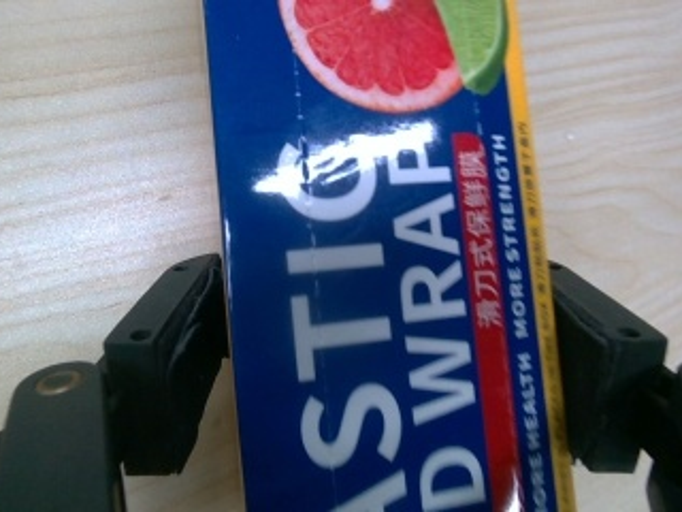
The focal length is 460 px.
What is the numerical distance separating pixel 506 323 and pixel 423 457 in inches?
1.02

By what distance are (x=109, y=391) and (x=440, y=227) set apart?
57 mm

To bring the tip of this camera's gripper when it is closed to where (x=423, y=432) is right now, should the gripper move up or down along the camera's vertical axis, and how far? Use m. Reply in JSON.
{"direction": "down", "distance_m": 0.021}

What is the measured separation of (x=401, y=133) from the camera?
0.078 metres

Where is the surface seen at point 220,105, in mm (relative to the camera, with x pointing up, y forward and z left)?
(24, 74, 20)

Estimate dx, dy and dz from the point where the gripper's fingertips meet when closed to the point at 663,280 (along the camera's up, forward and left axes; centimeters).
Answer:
(0.0, 3.9, -9.9)

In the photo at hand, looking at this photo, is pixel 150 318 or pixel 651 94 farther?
pixel 651 94

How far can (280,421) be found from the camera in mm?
71

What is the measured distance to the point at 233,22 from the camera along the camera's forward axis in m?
0.076

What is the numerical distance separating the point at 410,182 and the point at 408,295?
19mm

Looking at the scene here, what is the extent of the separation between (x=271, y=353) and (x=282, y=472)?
1.9 cm

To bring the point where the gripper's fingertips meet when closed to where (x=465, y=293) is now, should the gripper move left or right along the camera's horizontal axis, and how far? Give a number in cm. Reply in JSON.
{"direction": "right", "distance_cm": 1.7}

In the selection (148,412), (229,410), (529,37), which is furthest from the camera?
(529,37)

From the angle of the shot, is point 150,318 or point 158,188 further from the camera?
point 158,188

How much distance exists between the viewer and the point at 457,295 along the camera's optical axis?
7.8 cm

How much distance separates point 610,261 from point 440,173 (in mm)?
96

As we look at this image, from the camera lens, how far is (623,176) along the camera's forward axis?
0.150m

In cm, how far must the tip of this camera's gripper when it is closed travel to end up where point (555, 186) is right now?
7.2

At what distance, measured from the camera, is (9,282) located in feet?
0.324

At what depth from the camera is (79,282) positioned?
103 millimetres

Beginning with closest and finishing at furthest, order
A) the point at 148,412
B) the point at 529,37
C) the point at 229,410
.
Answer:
the point at 148,412
the point at 229,410
the point at 529,37

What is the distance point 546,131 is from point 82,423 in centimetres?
14.1

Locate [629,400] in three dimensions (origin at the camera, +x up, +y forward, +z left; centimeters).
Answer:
(-2.2, 7.3, -4.5)

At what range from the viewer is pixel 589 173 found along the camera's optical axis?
0.146m

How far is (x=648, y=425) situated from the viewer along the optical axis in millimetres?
72

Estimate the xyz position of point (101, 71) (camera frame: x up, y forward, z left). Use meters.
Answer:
(0.044, 0.106, 0.057)

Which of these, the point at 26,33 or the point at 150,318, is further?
the point at 26,33
